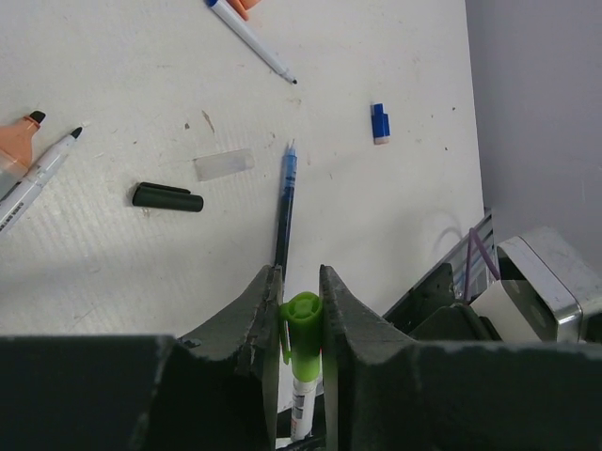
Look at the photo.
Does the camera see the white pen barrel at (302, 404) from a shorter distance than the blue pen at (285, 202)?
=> Yes.
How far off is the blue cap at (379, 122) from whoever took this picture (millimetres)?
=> Its depth is about 371mm.
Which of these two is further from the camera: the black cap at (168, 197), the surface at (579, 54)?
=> It would be the surface at (579, 54).
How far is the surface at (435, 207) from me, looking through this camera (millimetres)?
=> 490mm from the camera.
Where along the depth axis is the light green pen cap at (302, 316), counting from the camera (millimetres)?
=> It's roughly 121mm from the lens.
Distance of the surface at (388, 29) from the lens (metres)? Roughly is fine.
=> 0.39m or so.
